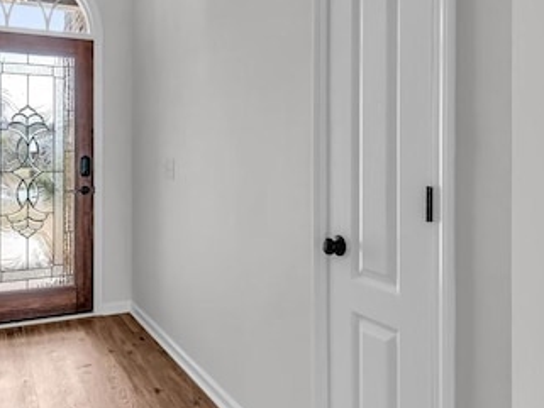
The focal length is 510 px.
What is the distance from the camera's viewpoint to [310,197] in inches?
74.1

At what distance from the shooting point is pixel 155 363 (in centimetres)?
303

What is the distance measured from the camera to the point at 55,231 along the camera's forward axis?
3562mm

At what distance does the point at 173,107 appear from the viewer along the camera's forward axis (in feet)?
9.89

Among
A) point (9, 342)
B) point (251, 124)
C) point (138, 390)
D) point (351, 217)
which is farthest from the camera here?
point (9, 342)

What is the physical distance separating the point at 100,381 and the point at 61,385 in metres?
0.20

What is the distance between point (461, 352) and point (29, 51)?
3.26 metres

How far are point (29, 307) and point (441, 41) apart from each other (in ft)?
10.8

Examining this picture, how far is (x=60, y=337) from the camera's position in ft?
10.8

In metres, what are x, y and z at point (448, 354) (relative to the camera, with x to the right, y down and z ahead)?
(0.43, 0.37, 1.40)

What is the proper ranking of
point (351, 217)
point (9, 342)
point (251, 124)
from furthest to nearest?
point (9, 342), point (251, 124), point (351, 217)

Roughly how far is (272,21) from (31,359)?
7.82ft

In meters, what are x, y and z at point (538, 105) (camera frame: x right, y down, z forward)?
(0.57, -0.22, 1.19)

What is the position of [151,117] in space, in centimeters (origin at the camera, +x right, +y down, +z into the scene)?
(-83, -59, 337)

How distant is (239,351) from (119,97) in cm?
219

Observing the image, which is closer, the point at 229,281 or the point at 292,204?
the point at 292,204

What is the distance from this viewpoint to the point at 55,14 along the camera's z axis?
3.41 metres

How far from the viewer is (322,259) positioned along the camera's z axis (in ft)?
6.11

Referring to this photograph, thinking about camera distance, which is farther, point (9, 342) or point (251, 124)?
point (9, 342)

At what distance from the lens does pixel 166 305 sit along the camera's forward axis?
10.6ft

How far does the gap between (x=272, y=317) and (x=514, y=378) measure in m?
1.05

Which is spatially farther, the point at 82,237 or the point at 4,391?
the point at 82,237

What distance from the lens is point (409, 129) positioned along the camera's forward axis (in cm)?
149
